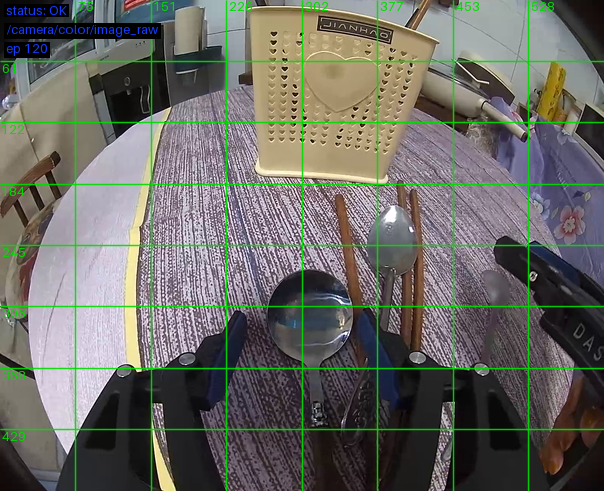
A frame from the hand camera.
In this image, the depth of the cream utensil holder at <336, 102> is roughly 14.7 cm.
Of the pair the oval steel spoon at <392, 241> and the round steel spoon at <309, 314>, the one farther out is the oval steel spoon.
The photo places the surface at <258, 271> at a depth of 14.4 cm.
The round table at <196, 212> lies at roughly 16.9 cm from the camera.
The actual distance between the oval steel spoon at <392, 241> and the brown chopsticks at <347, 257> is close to 3.3 cm.
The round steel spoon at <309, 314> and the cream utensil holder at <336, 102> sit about 14.9 cm from each other.
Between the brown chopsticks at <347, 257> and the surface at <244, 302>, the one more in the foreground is the surface at <244, 302>.
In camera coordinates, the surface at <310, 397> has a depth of 10.1 cm.
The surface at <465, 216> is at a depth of 20.0 cm.
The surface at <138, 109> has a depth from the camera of 52.6 cm.
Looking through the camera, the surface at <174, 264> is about 14.2 cm away.
